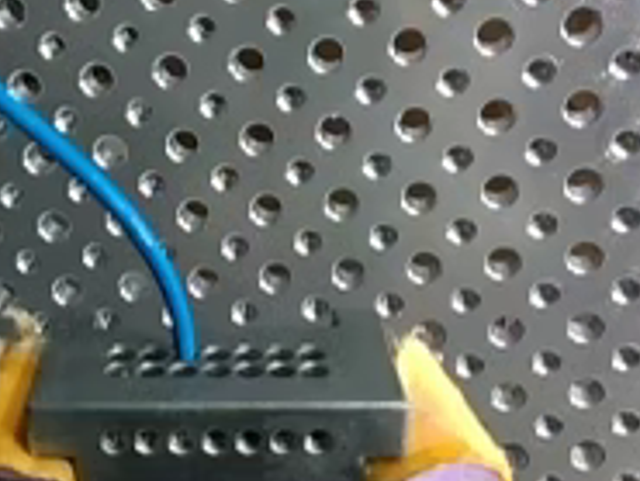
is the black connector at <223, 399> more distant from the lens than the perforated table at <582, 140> Nope.
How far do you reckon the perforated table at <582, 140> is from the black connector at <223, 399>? Approximately 17.9 cm.
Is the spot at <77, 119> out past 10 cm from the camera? Yep.
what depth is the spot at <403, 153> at Approximately 27.2 cm.
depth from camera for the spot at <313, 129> Approximately 27.0 cm.
